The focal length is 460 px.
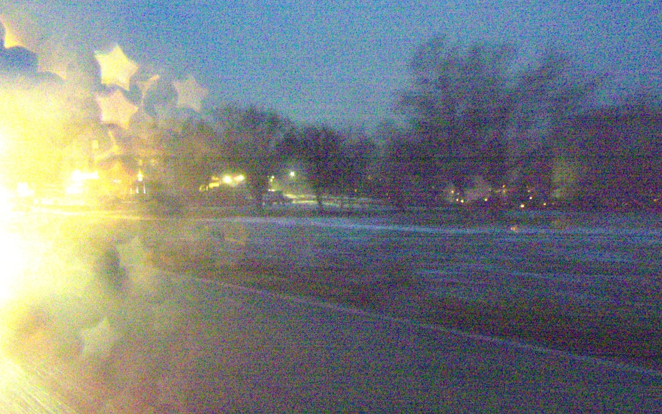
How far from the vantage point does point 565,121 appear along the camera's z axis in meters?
21.8

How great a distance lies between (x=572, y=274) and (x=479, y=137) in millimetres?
15307

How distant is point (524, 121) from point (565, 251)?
11.7m

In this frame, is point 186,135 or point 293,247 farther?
point 186,135

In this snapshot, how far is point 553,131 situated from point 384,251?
14.4 meters

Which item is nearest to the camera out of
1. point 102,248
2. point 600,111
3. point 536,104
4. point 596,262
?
point 596,262

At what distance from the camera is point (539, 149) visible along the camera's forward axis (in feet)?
71.3

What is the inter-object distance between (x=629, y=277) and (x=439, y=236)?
312 inches

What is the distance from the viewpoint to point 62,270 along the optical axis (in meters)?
9.36

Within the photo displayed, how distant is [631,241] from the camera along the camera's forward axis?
1249cm

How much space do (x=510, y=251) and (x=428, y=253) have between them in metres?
1.94

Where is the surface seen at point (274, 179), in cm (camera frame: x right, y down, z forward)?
(-462, -218, 3716)

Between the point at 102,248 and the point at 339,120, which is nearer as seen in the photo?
the point at 102,248

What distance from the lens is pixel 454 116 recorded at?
854 inches

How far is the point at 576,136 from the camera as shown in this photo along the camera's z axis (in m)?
21.5

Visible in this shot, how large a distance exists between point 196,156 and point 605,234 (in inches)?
1269

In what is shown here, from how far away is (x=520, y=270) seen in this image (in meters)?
7.98

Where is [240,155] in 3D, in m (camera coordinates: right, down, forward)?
(-7.15, -3.96, 35.81)

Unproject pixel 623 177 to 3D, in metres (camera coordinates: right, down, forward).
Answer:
(38.51, -3.80, 60.71)

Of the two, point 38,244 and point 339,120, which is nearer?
point 38,244

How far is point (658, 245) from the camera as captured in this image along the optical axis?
11125mm

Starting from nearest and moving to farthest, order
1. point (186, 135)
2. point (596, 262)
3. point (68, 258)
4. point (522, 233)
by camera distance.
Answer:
point (596, 262)
point (68, 258)
point (522, 233)
point (186, 135)

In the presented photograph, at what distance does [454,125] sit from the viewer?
21.2m
